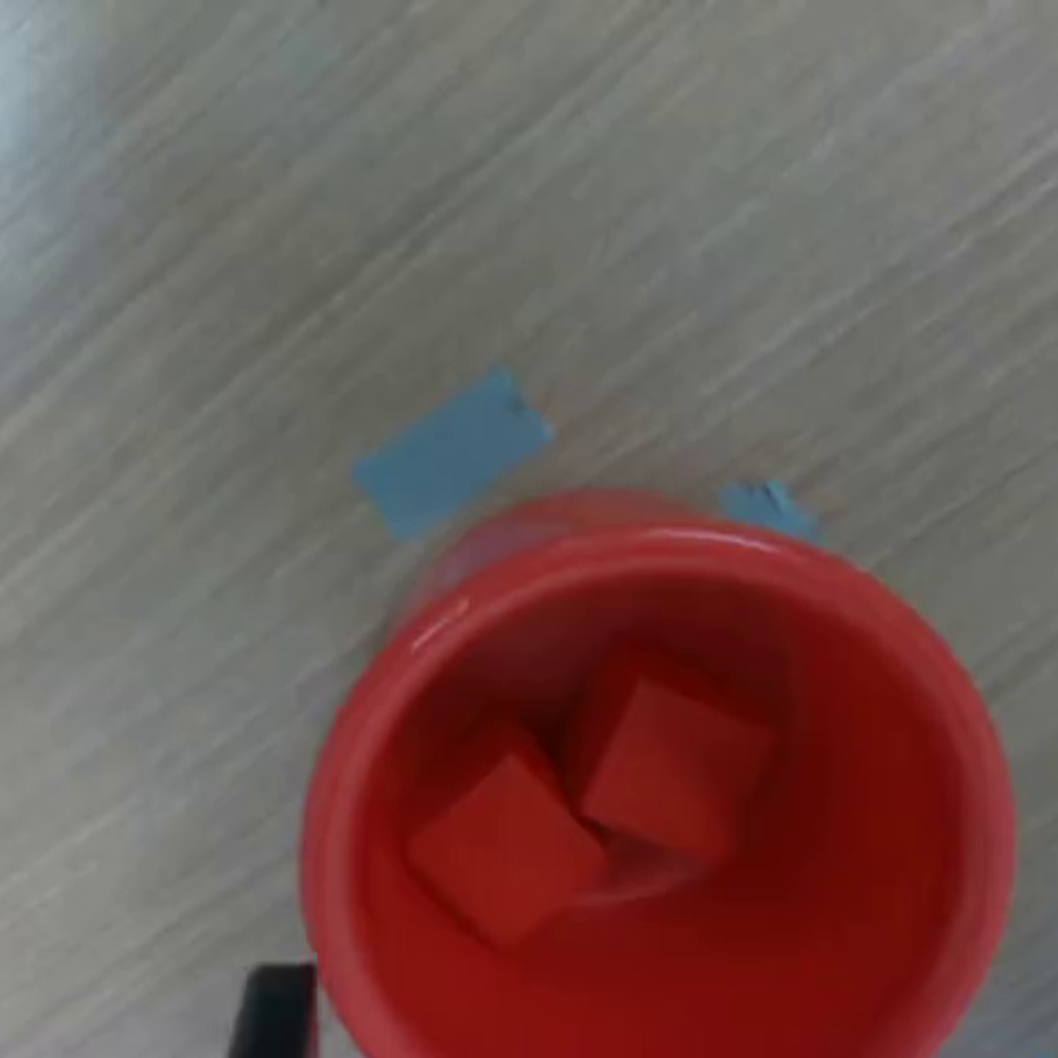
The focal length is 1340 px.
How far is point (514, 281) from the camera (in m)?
0.24
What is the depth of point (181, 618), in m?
0.25
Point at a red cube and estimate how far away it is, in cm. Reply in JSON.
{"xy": [499, 847], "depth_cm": 22.6}
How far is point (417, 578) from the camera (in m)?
0.25
